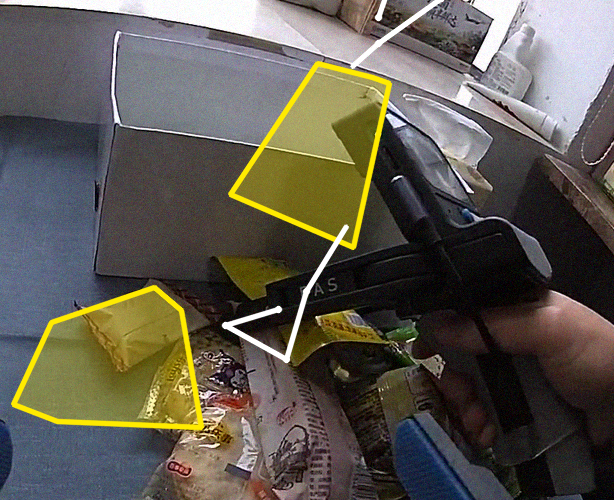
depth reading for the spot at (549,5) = 78.4 centimetres
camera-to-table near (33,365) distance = 23.1 centimetres
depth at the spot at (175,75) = 42.2 centimetres
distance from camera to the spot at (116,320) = 26.0 centimetres
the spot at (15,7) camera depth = 34.9 centimetres
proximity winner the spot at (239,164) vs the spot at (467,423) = the spot at (467,423)
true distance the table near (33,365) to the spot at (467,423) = 24.5 centimetres
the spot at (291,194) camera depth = 31.2 centimetres
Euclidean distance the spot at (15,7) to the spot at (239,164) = 31.3 centimetres
